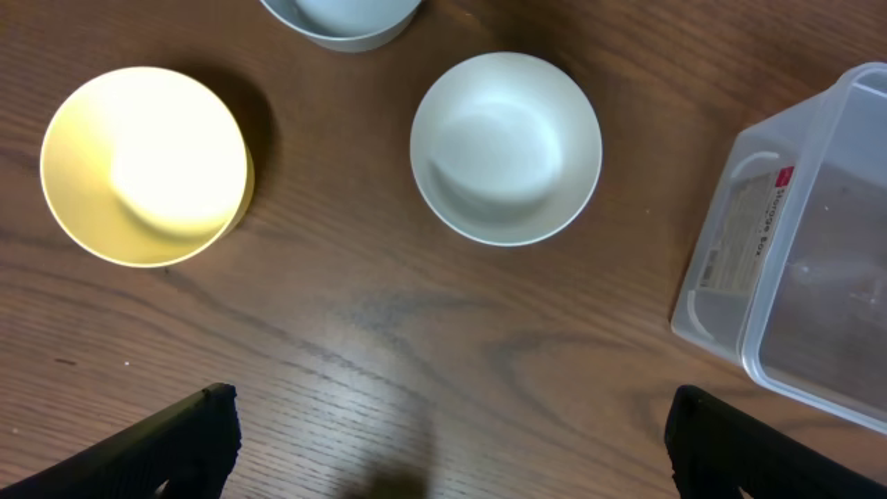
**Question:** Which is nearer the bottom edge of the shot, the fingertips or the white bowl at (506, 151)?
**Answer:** the fingertips

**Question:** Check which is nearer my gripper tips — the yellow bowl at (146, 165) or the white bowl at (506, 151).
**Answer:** the white bowl

